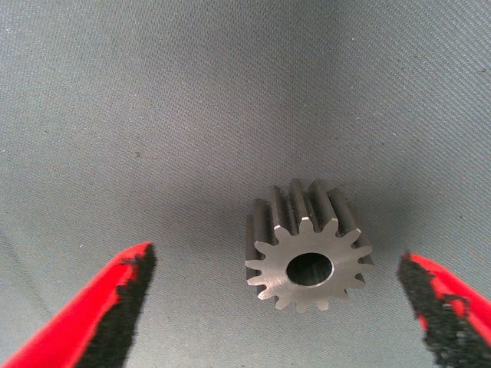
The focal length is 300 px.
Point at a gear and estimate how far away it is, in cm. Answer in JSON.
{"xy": [308, 249], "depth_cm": 9.5}
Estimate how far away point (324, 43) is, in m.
0.091
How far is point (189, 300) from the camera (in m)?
0.146
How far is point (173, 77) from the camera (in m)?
0.094
